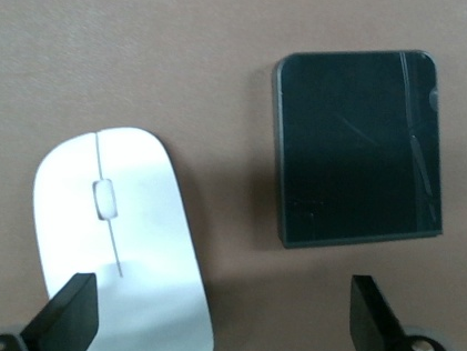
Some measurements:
Would denying that the small white glossy oval mouse located at (120, 249) is to the right of the small black glossy rectangular phone located at (357, 148) be a mistake? Format: JSON
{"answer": "no"}
After a quarter turn clockwise of the image, which of the small white glossy oval mouse located at (120, 249) or the small black glossy rectangular phone located at (357, 148) lies closer to the left edge? Format: JSON
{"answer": "the small white glossy oval mouse"}
Sliding a ruler held flat across the picture from its top edge downward, which of the small black glossy rectangular phone located at (357, 148) or the small white glossy oval mouse located at (120, 249) does the ruler reach first? Format: JSON
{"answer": "the small black glossy rectangular phone"}
If a bug swapped left and right in a detector, which object would it wrongly call the right one, the small white glossy oval mouse located at (120, 249) or the small black glossy rectangular phone located at (357, 148)? Format: JSON
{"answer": "the small white glossy oval mouse"}
